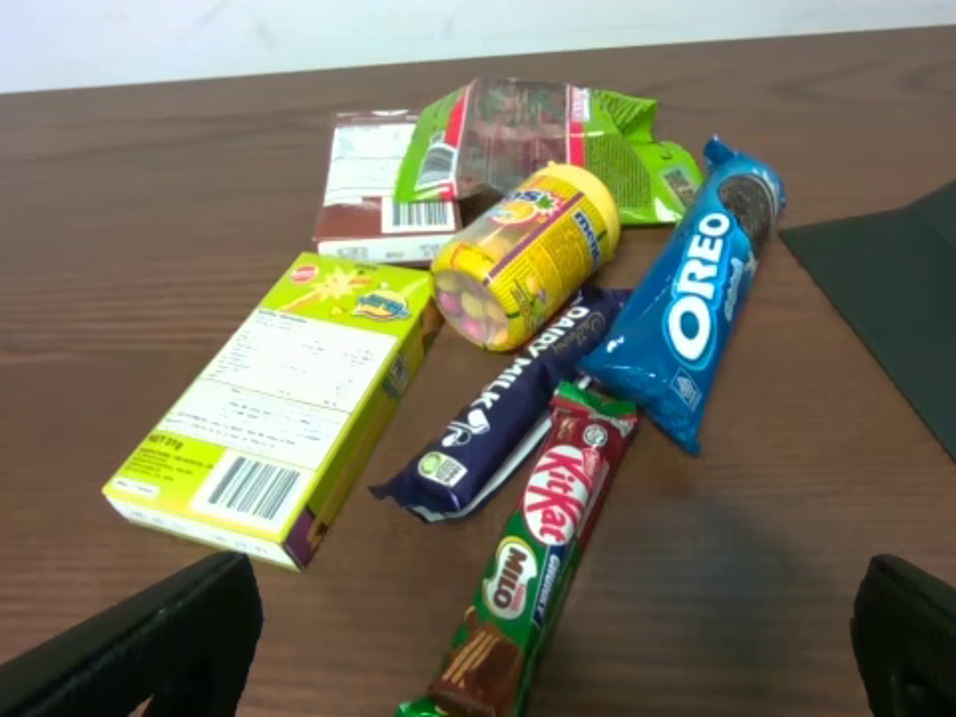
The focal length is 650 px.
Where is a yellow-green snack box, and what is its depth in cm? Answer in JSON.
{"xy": [238, 475], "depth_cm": 23.9}
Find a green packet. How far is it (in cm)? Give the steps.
Location: (508, 126)
Endpoints: (412, 135), (694, 163)
Span in the image = √((694 - 412)² + (163 - 135)²) = 283 px
True span ≈ 16.9 cm
Distance from the camera = focal length · true span / span in the image = 650 · 16.9 / 283 = 38.8 cm
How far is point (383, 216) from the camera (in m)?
0.341
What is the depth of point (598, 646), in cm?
21.5
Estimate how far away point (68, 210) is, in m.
0.431
